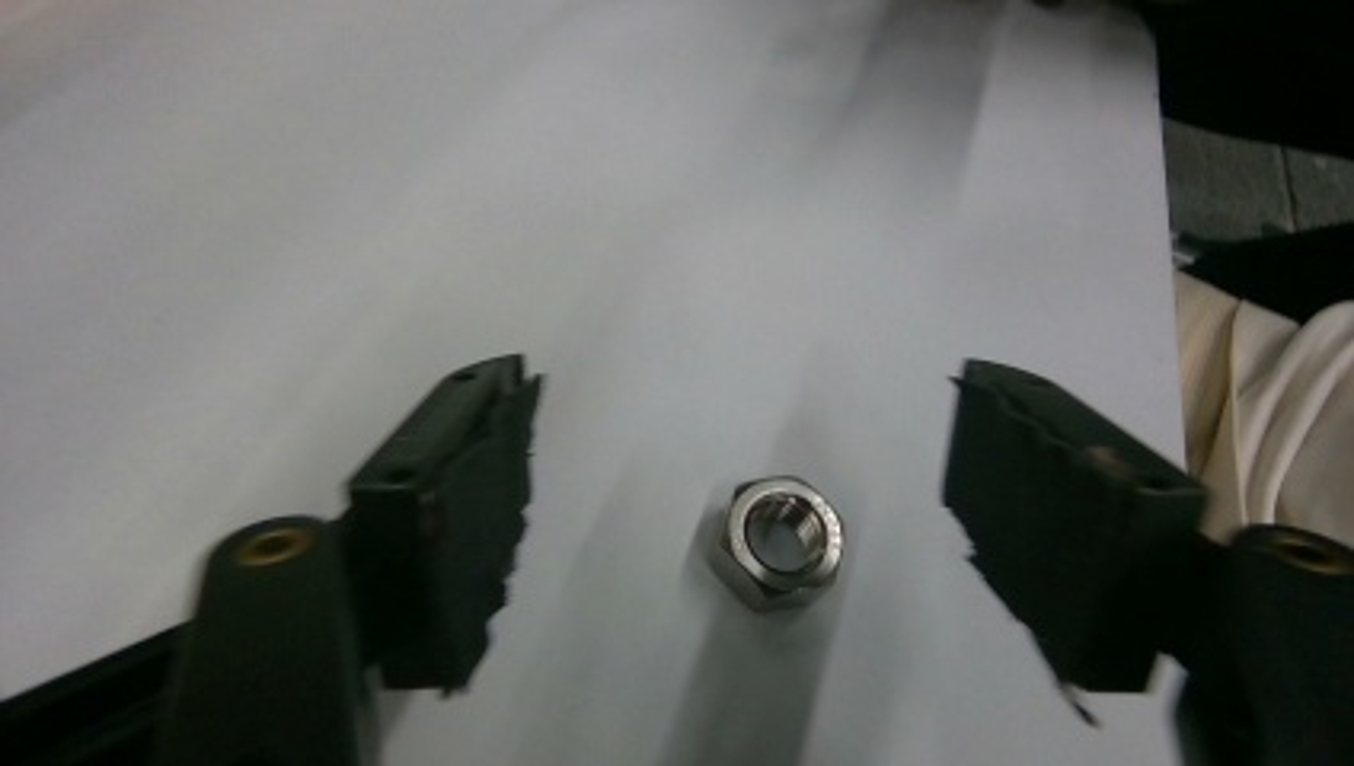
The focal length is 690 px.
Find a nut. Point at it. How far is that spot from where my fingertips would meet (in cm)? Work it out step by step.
Where the fingertips would meet: pixel (740, 423), depth ≈ 11.2 cm
Nut: pixel (774, 579), depth ≈ 11.5 cm
Ahead = object depth - fingertip depth = 11.5 - 11.2 = 0.3 cm
Right of the fingertips ≈ 0.6 cm
Down from the fingertips ≈ 2.6 cm
Distance = √(ahead² + right² + down²) = √(0.3² + 0.6² + 2.6²) = 2.7 cm
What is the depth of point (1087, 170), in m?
0.207
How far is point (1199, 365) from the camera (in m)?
0.236
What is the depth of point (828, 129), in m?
0.197
